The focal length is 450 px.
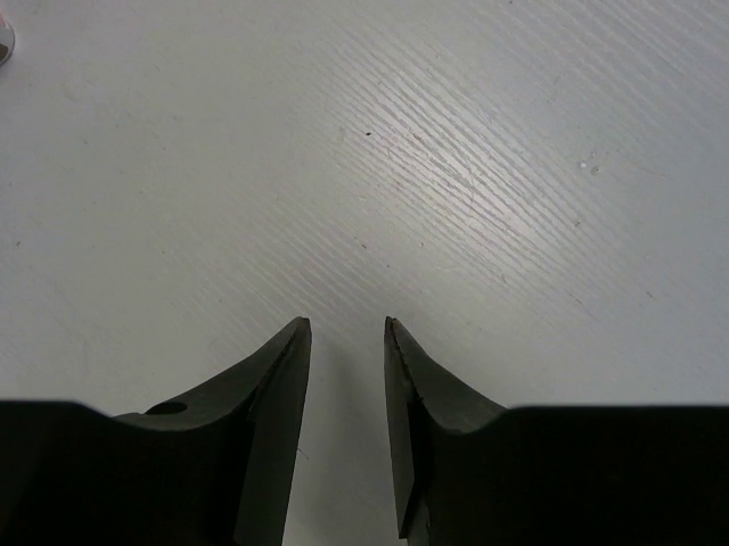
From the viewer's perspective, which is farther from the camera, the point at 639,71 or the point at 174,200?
the point at 174,200

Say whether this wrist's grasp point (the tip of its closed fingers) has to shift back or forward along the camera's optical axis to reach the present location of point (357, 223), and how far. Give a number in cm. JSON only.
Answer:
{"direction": "forward", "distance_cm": 4.7}

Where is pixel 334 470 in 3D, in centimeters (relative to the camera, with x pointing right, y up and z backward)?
(-1.4, -8.6, -20.1)

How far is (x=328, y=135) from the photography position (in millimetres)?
198

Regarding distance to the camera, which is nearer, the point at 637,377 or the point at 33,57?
the point at 637,377

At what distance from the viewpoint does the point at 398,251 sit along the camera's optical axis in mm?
194

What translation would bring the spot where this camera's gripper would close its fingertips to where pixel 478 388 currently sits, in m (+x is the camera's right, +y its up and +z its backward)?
(0.055, -0.030, -0.042)

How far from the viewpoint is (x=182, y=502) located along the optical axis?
5.6 cm

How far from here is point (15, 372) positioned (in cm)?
22.3

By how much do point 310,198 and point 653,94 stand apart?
147 millimetres

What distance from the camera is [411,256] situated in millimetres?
194

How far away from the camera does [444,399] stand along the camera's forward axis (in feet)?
0.27

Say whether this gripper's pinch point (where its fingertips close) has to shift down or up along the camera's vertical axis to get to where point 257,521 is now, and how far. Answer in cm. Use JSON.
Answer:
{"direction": "down", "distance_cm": 2.8}

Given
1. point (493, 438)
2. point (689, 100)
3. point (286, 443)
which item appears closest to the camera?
point (493, 438)

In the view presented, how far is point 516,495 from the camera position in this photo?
0.03 metres

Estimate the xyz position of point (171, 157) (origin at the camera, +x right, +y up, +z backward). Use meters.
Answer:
(-0.091, 0.058, -0.208)

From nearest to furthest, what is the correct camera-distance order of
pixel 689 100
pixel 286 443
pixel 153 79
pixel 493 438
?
1. pixel 493 438
2. pixel 286 443
3. pixel 689 100
4. pixel 153 79

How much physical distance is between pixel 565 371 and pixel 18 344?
26.1 centimetres

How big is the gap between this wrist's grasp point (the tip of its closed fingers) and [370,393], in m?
0.06

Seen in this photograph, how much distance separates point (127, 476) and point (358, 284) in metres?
0.16

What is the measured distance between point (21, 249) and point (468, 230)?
0.22 metres

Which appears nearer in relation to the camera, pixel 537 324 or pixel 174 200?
pixel 537 324

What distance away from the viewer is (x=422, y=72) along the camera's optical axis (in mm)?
191

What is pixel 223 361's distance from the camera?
8.15 inches

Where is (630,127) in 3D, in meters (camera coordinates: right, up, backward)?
(0.108, 0.062, -0.180)

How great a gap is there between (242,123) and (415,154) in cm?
8.0

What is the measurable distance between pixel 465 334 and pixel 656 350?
3.04 inches
